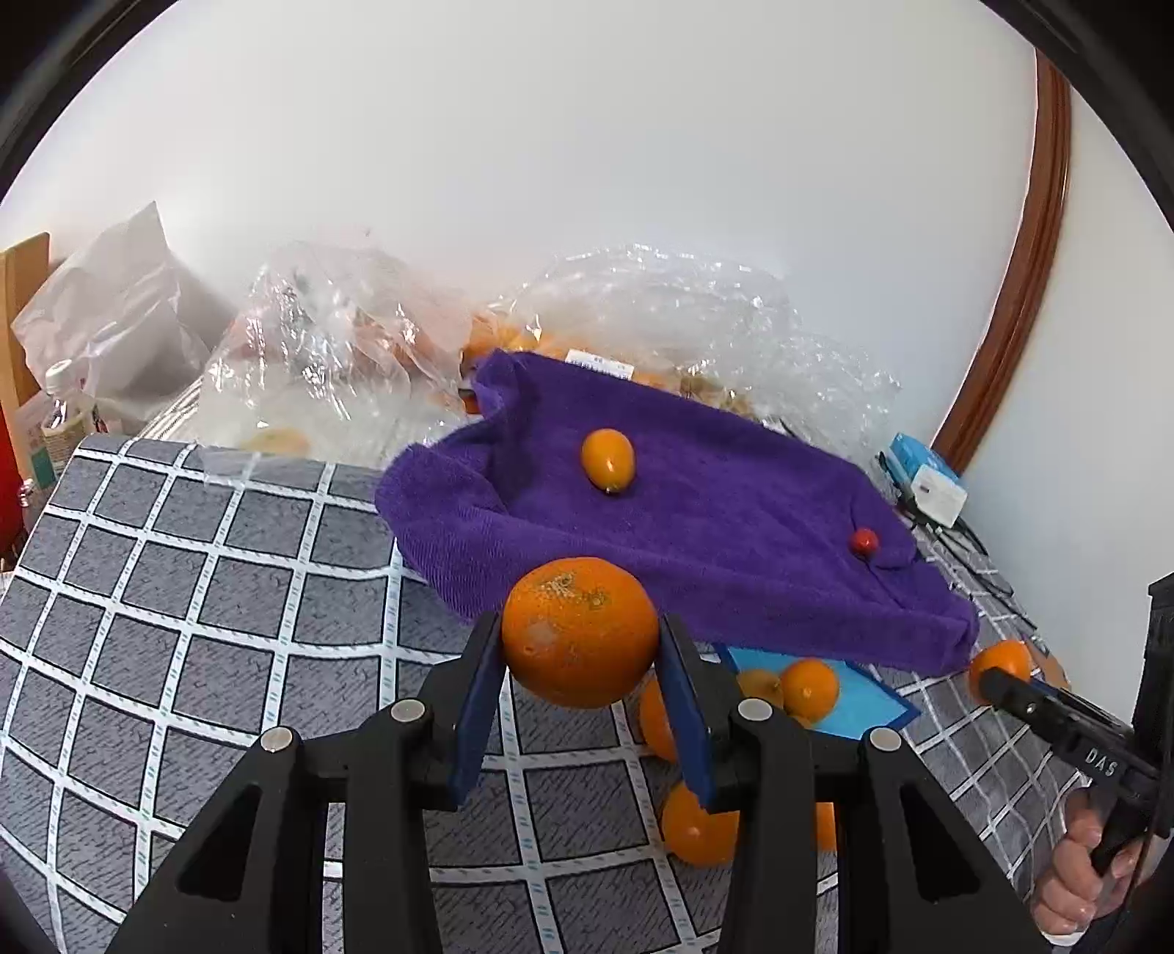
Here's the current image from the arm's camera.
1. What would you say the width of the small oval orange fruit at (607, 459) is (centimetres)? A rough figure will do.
3 cm, roughly.
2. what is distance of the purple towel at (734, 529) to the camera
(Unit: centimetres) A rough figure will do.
Somewhere near 28 cm.
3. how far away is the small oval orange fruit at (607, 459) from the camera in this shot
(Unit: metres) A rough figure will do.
Looks like 0.25 m.
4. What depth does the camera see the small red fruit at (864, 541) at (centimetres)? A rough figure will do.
It's roughly 29 cm from the lens.
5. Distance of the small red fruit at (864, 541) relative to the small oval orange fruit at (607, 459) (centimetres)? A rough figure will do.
Around 21 cm.
